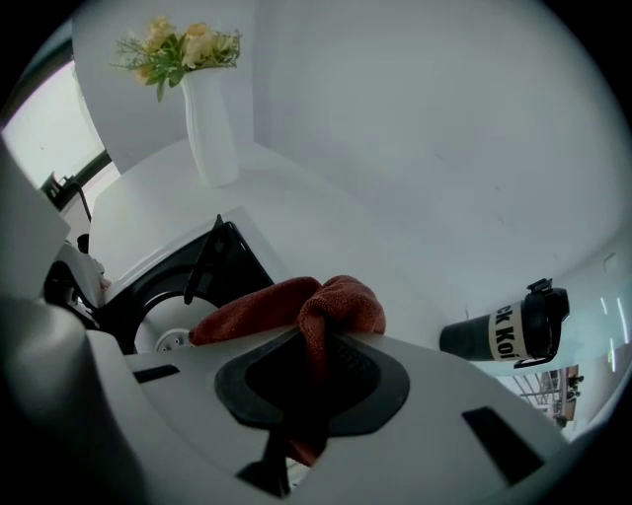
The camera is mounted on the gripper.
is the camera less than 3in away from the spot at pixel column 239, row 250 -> no
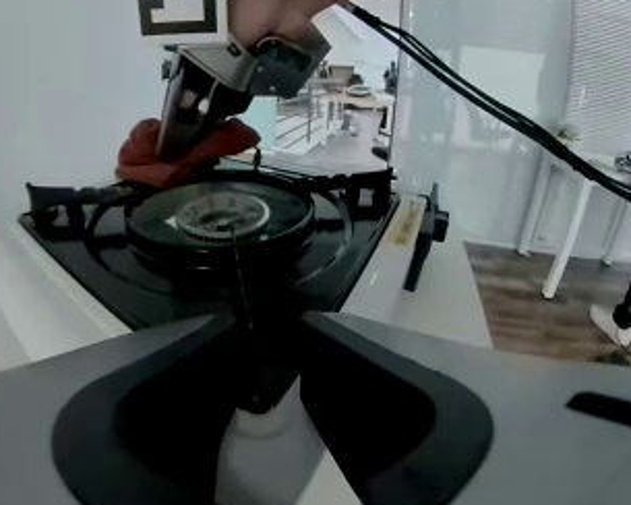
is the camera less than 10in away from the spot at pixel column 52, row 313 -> yes
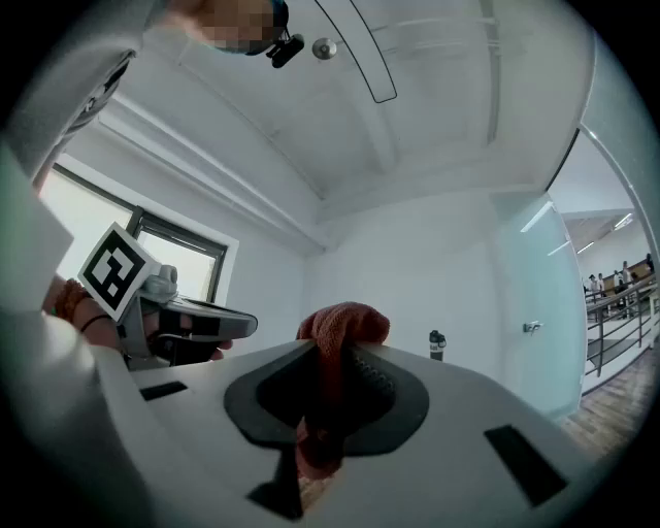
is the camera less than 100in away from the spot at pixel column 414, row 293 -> yes
